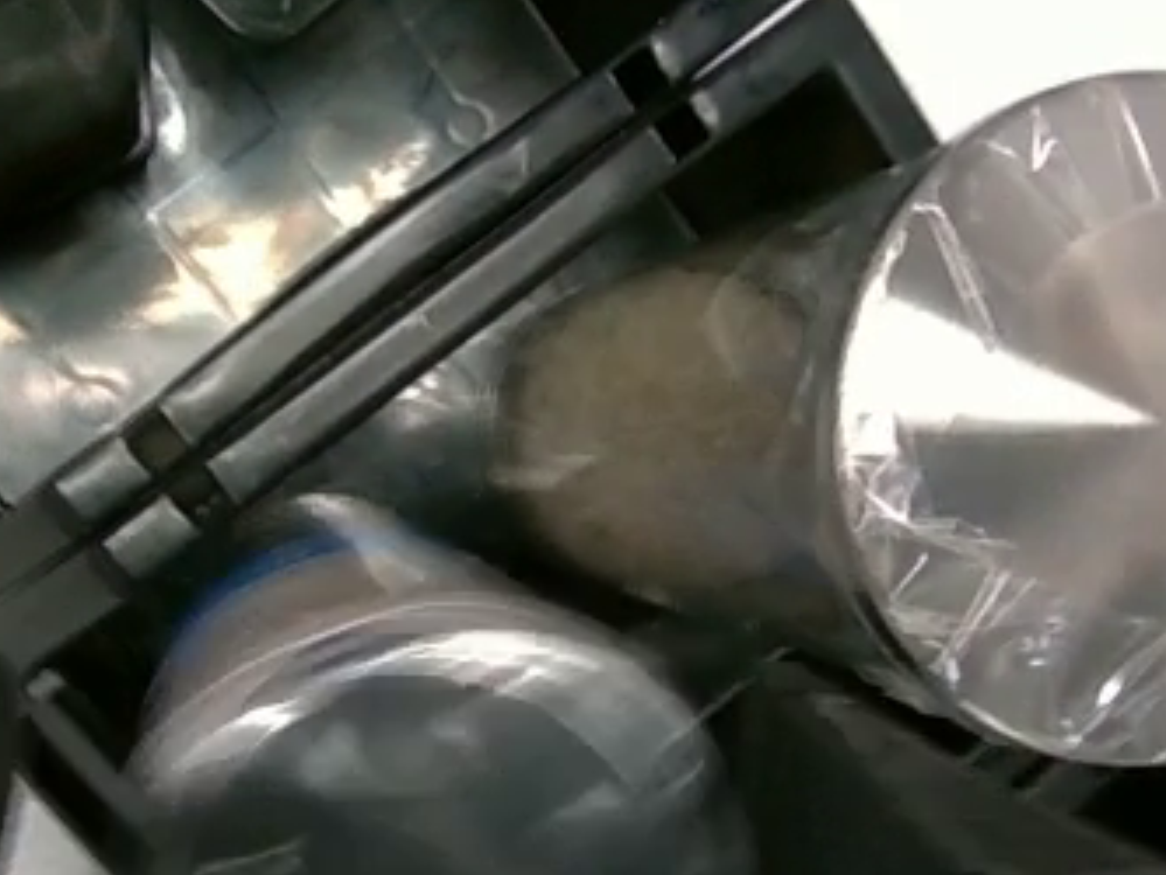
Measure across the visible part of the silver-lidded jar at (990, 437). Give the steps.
Real span ≈ 6.3 cm
Edge pixels: (876, 183), (1138, 764)
Apparent span = √((1138 − 876)² + (764 − 183)²) = 637 px
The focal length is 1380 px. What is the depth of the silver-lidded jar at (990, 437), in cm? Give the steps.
Distance = focal length × real span ÷ apparent span = 1380 × 6.3 ÷ 637 = 13.6 cm
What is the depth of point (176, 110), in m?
0.27
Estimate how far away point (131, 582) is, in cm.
19.6
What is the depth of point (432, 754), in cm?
12.7
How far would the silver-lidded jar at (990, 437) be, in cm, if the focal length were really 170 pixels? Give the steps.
Distance = focal length × real span ÷ apparent span = 170 × 6.3 ÷ 637 = 1.7 cm
